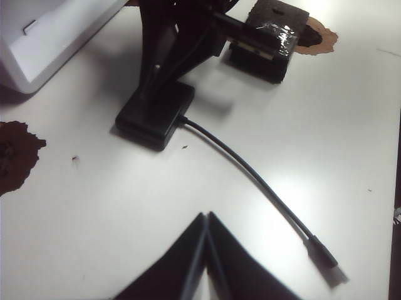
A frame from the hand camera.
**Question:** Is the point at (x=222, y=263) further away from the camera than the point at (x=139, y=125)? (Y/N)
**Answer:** N

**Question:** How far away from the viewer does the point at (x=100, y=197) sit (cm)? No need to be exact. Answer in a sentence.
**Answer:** It's about 24 centimeters away.

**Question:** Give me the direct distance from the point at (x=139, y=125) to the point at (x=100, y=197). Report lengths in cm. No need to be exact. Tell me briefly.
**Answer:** Around 7 centimeters.

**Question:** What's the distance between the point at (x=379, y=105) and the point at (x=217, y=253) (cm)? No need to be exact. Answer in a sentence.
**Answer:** It's about 33 centimeters.

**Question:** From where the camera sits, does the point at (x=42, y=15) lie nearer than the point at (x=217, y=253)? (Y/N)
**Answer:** N

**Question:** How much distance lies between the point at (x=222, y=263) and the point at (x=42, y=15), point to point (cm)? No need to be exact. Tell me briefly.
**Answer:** Looks like 34 centimeters.

